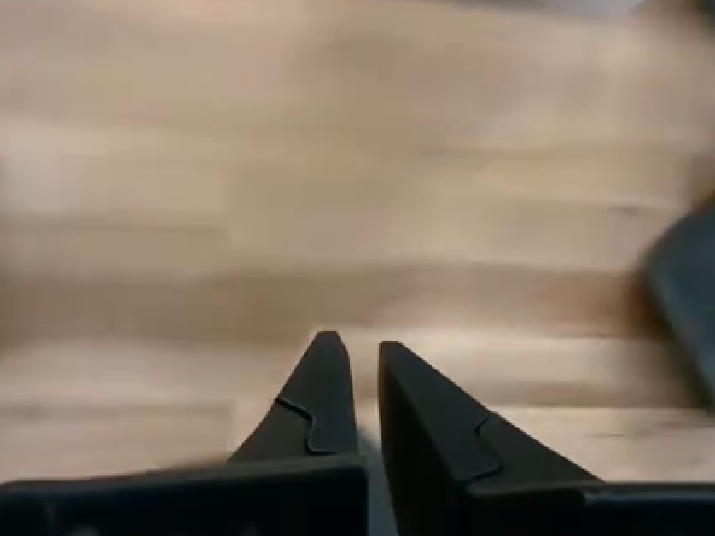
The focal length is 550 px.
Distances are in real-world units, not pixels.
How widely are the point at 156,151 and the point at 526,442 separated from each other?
309 mm

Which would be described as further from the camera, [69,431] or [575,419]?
[575,419]

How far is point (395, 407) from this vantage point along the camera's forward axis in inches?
3.42

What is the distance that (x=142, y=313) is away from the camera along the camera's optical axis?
321 mm

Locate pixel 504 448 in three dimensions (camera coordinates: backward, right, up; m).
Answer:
(-0.066, 0.018, -0.022)

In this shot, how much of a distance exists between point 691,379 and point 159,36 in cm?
42.7

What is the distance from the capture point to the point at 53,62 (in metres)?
0.32

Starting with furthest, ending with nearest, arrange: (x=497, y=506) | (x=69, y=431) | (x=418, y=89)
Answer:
(x=418, y=89)
(x=69, y=431)
(x=497, y=506)

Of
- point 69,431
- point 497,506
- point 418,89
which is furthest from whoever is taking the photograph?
point 418,89

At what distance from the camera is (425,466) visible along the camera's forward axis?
7.3 cm

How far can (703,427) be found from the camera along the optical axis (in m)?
0.40

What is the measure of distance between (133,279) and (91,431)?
0.09 m

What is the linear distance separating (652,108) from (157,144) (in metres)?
0.34

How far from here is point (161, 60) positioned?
32.9 centimetres

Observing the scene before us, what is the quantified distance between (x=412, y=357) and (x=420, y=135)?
287 millimetres

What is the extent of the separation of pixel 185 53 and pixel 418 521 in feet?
1.06

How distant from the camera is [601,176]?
391 millimetres

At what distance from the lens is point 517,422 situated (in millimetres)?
371

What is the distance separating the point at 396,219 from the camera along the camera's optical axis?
0.36m

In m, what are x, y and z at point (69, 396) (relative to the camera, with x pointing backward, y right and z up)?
(-0.309, -0.165, -0.074)

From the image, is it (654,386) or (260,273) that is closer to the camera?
(260,273)

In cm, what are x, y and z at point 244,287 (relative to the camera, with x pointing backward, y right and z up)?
(-33.5, -6.9, -1.2)

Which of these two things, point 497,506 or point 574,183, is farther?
point 574,183
